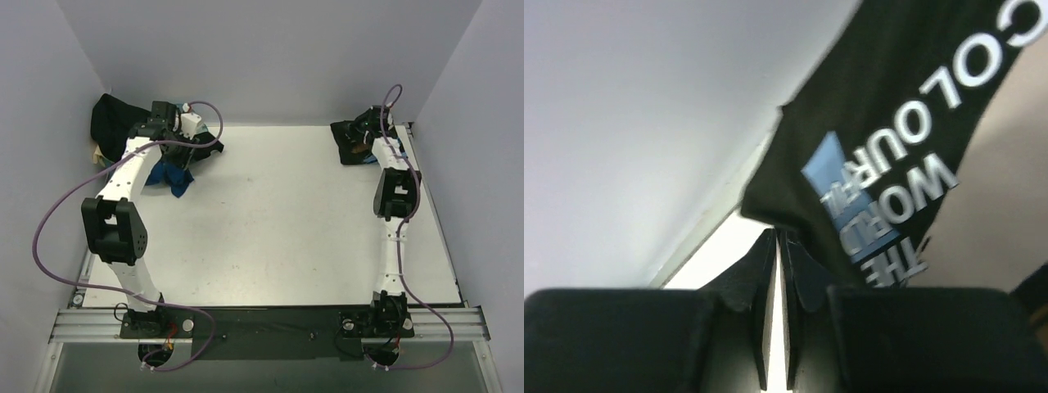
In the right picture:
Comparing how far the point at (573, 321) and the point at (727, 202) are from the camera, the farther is the point at (727, 202).
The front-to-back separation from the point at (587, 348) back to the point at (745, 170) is 211 millimeters.
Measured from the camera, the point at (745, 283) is 83 millimeters away.
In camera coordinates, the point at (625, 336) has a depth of 30 millimeters.
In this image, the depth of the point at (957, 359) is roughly 29 millimeters.
